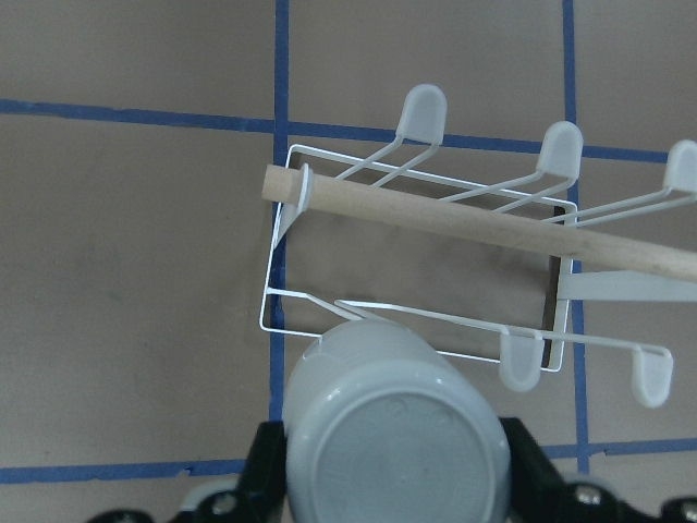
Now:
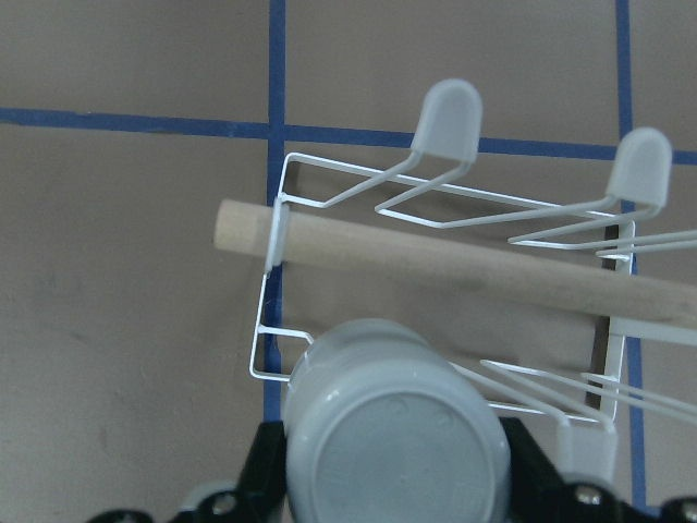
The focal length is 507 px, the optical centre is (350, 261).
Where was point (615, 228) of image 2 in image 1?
[561, 208]
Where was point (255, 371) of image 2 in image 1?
[263, 325]
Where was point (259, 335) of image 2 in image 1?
[267, 295]
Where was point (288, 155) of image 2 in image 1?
[291, 146]
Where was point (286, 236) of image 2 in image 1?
[312, 190]
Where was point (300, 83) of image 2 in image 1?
[300, 86]
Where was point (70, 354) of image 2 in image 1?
[107, 311]
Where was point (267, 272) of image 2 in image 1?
[274, 243]
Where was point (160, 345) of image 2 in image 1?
[183, 304]
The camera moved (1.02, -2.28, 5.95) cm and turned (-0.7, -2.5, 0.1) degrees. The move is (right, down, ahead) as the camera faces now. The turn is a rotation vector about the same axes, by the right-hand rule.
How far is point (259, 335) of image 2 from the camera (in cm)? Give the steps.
In image 1: (267, 295)
Lens distortion: small
With the camera's turn undone = (267, 295) rotated by (0.7, 2.5, -0.1) degrees = (290, 289)
Parallax in y = 289 − 335 = -46 px
Pixels from centre = 289 − 261 = 28 px
Depth = (focal length × move down − pixels from centre × move ahead) / parallax = (507 × (-2.28) − 28 × 5.95) / (-46) = (-1155.96 − 166.6) / (-46) = -1322.56 / (-46) = 28.8 cm
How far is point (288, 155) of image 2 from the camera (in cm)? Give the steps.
In image 1: (291, 146)
Lens distortion: small
With the camera's turn undone = (291, 146) rotated by (0.7, 2.5, -0.1) degrees = (313, 140)
Parallax in x = 313 − 288 = 25 px
Pixels from centre = 313 − 350 = -37 px
Depth = (focal length × move right − pixels from centre × move ahead) / parallax = (507 × 1.02 − (-37) × 5.95) / 25 = (517.14 − (-220.15)) / 25 = 737.29 / 25 = 29.5 cm
